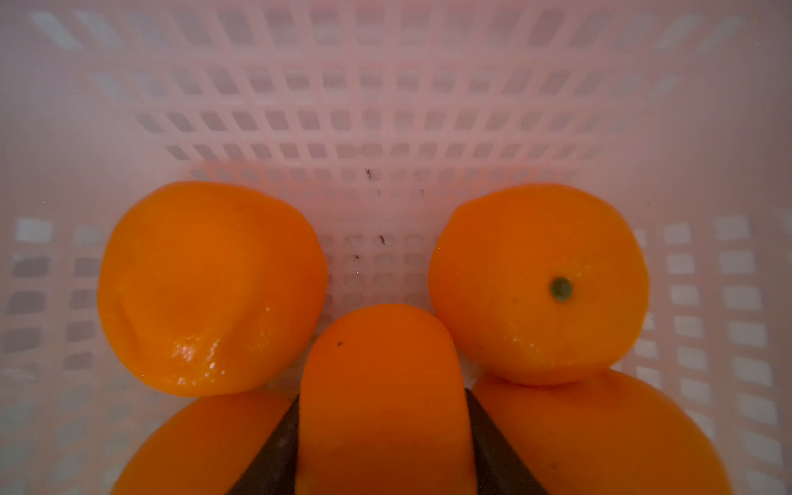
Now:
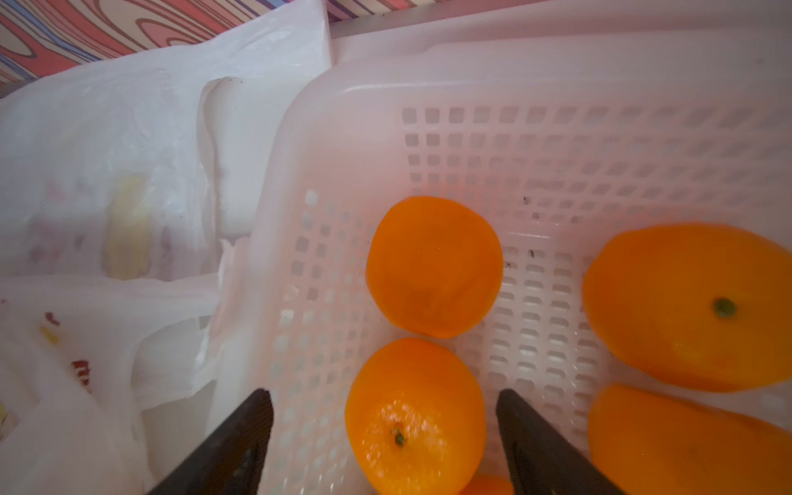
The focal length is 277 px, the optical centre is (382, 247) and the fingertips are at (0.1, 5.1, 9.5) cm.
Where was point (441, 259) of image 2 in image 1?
[205, 280]
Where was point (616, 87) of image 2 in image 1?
out of view
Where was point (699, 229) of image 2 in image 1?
[531, 192]
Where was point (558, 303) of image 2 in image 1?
[412, 297]
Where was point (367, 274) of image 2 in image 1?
[103, 324]
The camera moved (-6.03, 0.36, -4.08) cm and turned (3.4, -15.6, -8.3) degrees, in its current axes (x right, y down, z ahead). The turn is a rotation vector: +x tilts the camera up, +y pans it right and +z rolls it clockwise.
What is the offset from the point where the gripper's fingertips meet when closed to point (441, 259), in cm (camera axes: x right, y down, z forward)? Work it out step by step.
Same point in image 1: (205, 280)
Lens distortion: small
Corrected for the turn = (205, 280) rotated by (-3.4, 15.6, 8.3) degrees = (293, 274)
Disparity in x = 293 - 441 = -148 px
Pixels from centre = 293 - 382 = -89 px
Depth = (focal length * move right - pixels from centre * move ahead) / disparity = (277 * (-6.03) - (-89) * (-4.08)) / (-148) = (-1670.31 - 363.12) / (-148) = -2033.43 / (-148) = 13.7 cm
Right of the camera = (x - centre x) * depth / focal length = (441 - 382) * 13.7 / 277 = 2.9 cm
Down from the camera = (y - centre y) * depth / focal length = (259 - 247) * 13.7 / 277 = 0.6 cm
Offset = (right, down, depth) - fingertips = (2.9, 0.6, 13.7) - (0.1, 5.1, 9.5) = (2.8, -4.5, 4.2) cm
Is that point where the fingertips would close? no
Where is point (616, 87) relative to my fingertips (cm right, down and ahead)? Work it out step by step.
Same point in image 1: out of view, so can't triangulate
Depth ≈ 9.9 cm
Right of the camera ≈ 8.3 cm
Down from the camera ≈ -5.3 cm
Offset = (right, down, depth) - fingertips = (8.3, -5.3, 9.9) - (0.1, 5.1, 9.5) = (8.2, -10.4, 0.4) cm
Is that point where the fingertips would close? no
